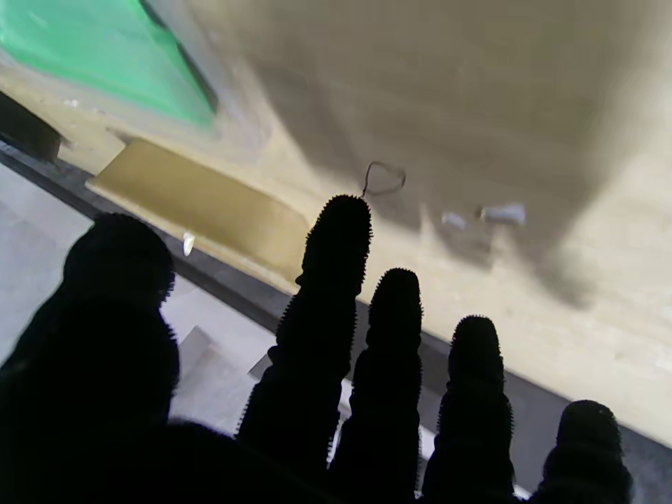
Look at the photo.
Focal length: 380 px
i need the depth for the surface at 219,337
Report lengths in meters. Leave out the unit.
0.563
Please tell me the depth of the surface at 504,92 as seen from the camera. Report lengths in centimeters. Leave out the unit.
7.6
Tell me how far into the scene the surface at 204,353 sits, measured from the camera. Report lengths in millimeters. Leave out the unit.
555
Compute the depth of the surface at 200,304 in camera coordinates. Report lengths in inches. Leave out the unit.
23.2
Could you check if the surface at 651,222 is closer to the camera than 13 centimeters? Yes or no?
Yes.
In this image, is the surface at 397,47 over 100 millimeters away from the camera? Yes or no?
No.
